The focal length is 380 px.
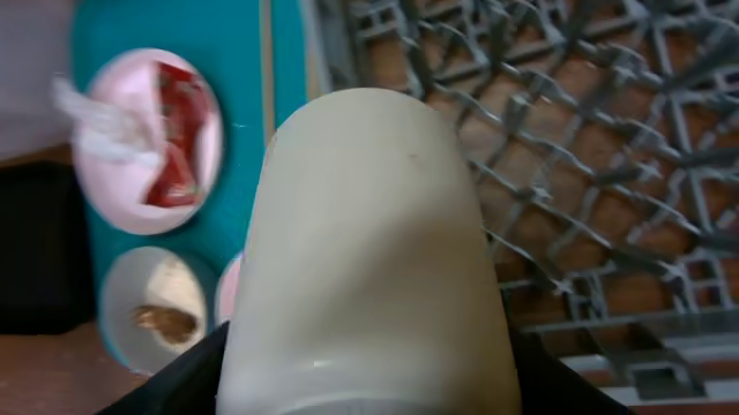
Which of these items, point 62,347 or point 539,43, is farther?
point 62,347

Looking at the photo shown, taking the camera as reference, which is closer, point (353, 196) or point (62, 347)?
point (353, 196)

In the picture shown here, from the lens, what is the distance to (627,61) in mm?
242

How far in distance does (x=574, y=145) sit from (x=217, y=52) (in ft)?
1.092

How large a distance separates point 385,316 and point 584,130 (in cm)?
27.1

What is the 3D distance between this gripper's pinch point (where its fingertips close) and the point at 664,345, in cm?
22.0

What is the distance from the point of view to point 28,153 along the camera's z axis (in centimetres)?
45.3

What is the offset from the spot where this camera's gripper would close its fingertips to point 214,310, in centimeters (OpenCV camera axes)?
(-14.1, 6.3, 25.2)

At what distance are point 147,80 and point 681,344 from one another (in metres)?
0.494

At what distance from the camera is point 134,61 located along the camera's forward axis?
0.380 m

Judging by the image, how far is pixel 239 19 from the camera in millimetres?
361

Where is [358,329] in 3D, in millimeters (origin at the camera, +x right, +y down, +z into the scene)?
(-1, 20, 62)

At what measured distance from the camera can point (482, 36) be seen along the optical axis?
287 mm

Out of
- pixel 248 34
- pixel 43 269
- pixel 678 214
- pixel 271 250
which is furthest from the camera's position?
pixel 43 269

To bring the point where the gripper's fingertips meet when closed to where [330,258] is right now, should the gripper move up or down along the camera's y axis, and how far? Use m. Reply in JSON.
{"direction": "up", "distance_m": 0.025}

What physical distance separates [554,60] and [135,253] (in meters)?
0.395

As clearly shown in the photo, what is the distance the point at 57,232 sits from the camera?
1.339 feet

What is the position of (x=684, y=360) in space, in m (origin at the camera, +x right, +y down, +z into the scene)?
(0.171, 0.083, 0.200)

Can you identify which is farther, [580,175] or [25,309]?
[25,309]

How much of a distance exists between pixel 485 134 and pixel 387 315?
0.259 m

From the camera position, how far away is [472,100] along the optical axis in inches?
11.64

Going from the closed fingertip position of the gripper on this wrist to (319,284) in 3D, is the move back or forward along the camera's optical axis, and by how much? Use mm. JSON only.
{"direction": "back", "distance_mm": 27}

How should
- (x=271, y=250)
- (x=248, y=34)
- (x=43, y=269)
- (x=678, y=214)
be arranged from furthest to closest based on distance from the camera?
1. (x=43, y=269)
2. (x=248, y=34)
3. (x=678, y=214)
4. (x=271, y=250)

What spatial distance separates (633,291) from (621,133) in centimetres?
11.3

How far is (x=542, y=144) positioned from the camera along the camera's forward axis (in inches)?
11.04

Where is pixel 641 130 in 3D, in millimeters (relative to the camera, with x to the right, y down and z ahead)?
(184, -50, 249)

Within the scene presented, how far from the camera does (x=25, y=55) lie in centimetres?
37.2
